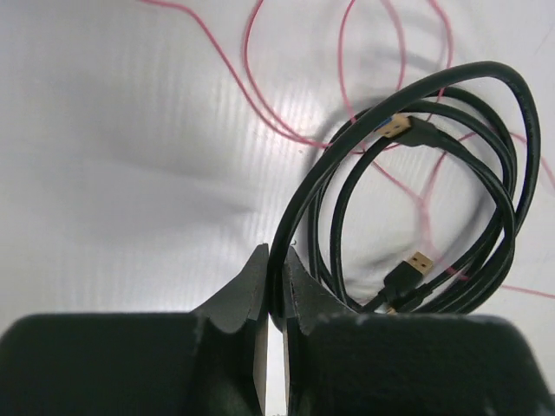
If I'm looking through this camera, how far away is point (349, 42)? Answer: 15.8cm.
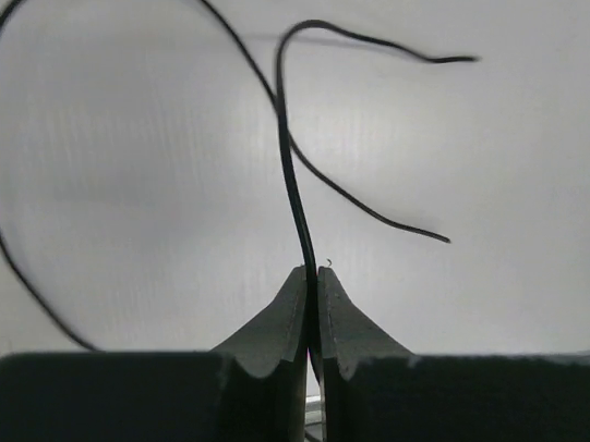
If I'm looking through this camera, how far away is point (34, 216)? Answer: 22.8cm.
